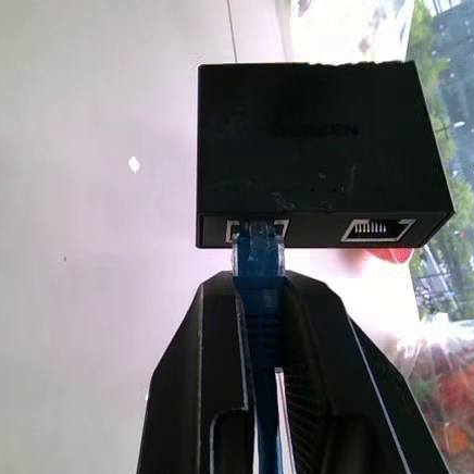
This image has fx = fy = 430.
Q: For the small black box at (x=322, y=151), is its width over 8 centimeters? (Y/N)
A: N
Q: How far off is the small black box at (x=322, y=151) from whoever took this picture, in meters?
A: Roughly 0.094 meters
